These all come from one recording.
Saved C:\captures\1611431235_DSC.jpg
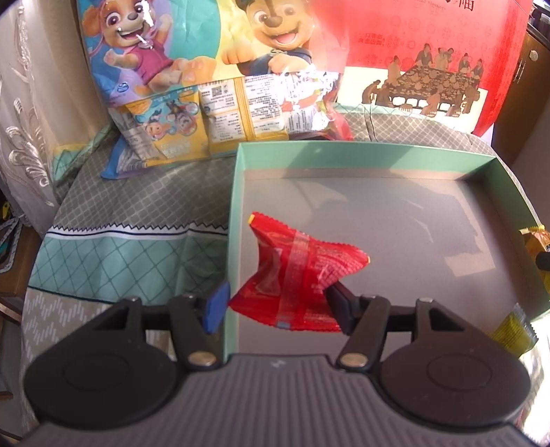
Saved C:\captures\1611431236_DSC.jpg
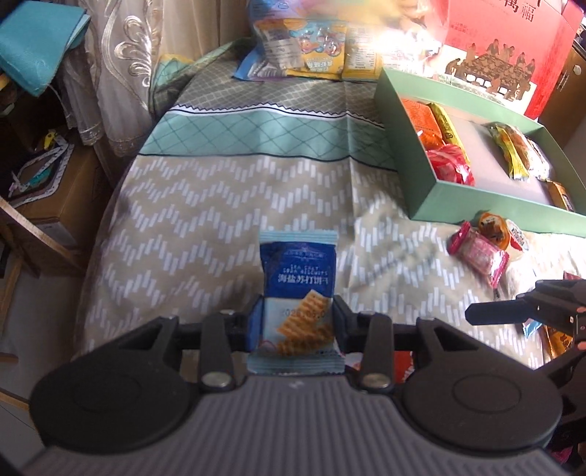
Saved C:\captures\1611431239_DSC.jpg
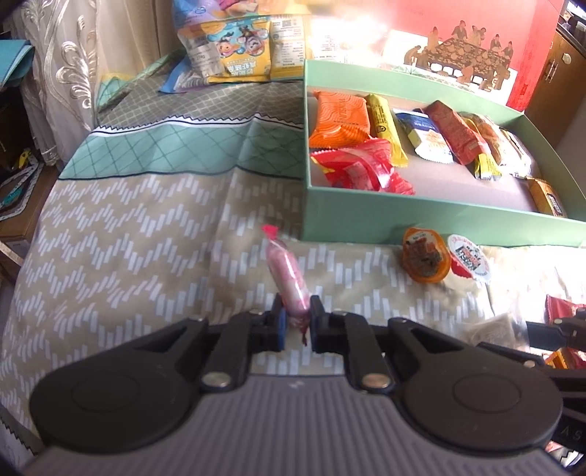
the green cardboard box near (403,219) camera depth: 17.9 cm
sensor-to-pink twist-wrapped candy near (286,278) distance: 13.1 cm
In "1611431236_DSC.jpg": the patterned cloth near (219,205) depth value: 24.2 cm
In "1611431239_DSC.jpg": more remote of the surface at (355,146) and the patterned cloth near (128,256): the surface at (355,146)
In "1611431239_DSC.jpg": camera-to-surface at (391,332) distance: 8.8 cm
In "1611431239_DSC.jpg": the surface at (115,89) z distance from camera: 38.1 cm
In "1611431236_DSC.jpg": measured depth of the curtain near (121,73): 33.6 cm
